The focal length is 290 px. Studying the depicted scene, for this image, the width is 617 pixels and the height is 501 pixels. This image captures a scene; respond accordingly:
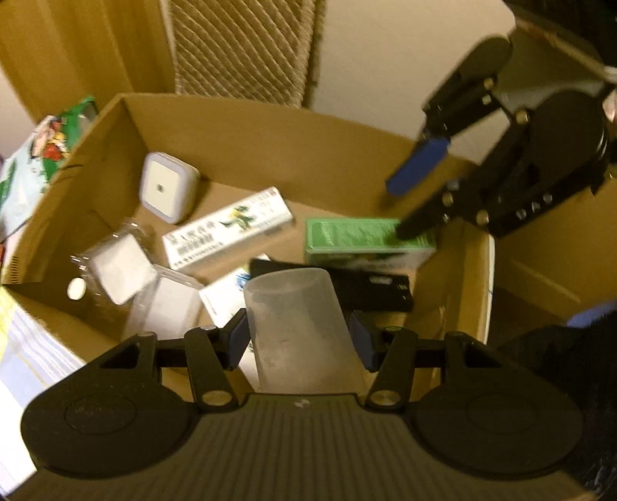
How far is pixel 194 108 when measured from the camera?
217mm

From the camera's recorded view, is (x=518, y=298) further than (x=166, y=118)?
Yes

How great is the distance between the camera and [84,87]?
47.2cm

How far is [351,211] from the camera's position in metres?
0.293

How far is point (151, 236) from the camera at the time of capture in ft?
0.946

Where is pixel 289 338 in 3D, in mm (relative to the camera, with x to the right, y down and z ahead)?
(-6, 43, 128)

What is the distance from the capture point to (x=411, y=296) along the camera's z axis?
0.849 ft

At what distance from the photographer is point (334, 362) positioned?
125mm

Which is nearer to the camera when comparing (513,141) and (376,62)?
(513,141)

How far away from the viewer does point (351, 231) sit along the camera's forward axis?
0.233 metres

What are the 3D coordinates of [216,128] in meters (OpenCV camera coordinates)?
(-0.077, -0.106, 0.236)

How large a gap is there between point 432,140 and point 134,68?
0.845 meters

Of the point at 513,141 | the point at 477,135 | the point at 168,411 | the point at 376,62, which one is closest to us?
the point at 168,411

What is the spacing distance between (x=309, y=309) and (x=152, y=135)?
25.7 centimetres

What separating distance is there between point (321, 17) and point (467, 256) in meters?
0.661

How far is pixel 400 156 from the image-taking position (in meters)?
0.206

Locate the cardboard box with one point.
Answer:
(247, 127)

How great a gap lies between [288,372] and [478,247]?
13.7 cm
